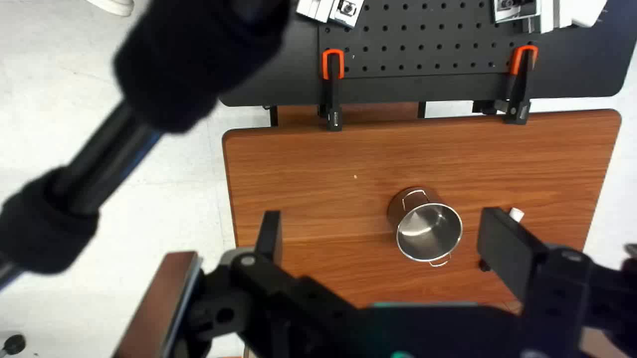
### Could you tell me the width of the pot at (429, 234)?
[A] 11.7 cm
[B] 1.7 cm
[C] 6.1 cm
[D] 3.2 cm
[A]

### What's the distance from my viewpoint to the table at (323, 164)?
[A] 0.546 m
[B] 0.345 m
[A]

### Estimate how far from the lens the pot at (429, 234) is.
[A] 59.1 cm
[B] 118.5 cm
[A]

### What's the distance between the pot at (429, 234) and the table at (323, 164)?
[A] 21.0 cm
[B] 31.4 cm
[A]

